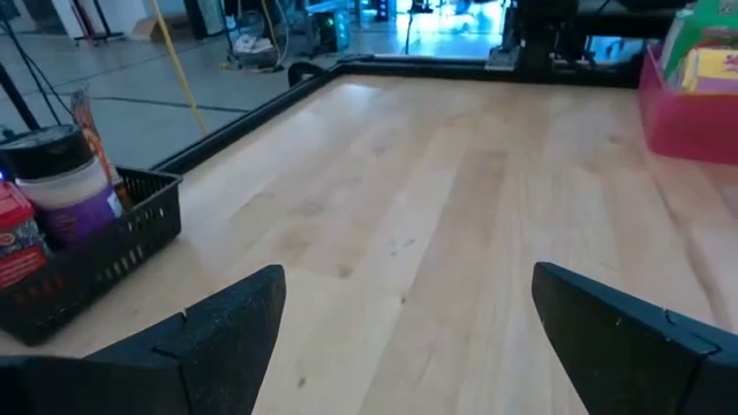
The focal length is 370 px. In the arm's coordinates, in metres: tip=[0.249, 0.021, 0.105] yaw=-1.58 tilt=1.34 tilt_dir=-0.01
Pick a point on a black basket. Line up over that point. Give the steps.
Black basket: pixel (54, 293)
Spot straight below the gripper: below the image
Error right in the image ≈ -0.215 m
Error up in the image ≈ 0.086 m
Image right, in the arm's axes = (cos(yaw), sin(yaw)) = (cos(-1.58), sin(-1.58)) = (-0.009, -1.000)
Image up, in the arm's axes = (-sin(yaw), cos(yaw)) = (1.000, -0.009)
Move = error right × image right + error up × image up = -0.215 × (-0.009, -1.000) + 0.086 × (1.000, -0.009) = (0.088, 0.214) m
New position = tip + move = (0.249, 0.021) + (0.088, 0.214) = (0.337, 0.235) m
Distance to move = √(0.088² + 0.214²) = 0.231 m
Lined up before moving (within 0.02 m)? 0.231 ≥ 0.02, so no
